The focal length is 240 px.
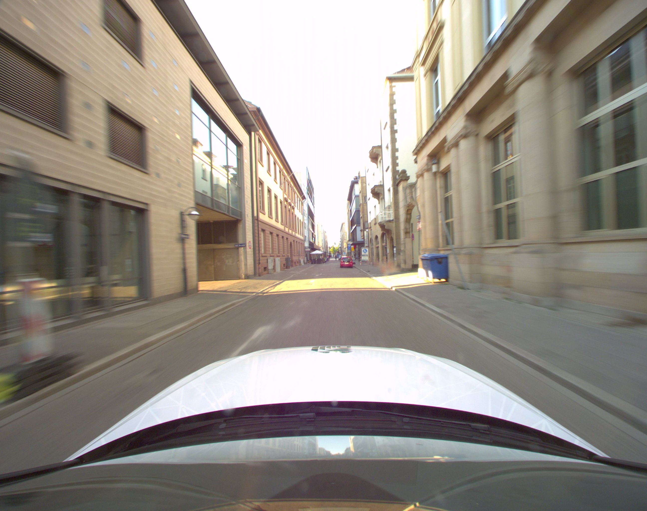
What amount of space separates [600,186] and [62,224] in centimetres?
1482

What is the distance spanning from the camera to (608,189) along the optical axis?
5010 mm

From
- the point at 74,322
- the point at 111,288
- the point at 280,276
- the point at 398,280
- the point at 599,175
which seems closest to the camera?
the point at 599,175

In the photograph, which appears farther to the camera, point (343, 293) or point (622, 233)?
point (343, 293)

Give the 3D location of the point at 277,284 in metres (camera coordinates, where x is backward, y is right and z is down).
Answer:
(-15.12, -3.16, 1.86)

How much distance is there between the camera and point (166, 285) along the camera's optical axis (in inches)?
352

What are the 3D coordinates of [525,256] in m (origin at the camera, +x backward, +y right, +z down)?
(-6.22, 5.06, 0.07)

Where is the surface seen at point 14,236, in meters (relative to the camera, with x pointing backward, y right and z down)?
(-3.14, -4.07, -0.23)

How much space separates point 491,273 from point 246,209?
15200 millimetres

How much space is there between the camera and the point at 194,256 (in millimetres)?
10785

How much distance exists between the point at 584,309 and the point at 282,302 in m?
7.97

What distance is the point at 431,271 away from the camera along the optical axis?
11.0 meters

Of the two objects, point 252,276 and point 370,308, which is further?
point 252,276

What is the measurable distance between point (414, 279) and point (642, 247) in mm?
9057

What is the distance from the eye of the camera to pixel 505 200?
808 cm

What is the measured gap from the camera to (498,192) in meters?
8.69

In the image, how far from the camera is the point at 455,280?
9.95 metres

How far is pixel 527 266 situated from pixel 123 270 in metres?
12.4

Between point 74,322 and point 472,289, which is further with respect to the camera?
point 472,289

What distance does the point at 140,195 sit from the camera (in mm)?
7903

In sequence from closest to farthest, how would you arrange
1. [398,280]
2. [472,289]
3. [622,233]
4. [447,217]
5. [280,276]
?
1. [622,233]
2. [472,289]
3. [447,217]
4. [398,280]
5. [280,276]

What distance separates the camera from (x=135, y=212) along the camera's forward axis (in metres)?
8.15

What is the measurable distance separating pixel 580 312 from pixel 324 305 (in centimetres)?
598
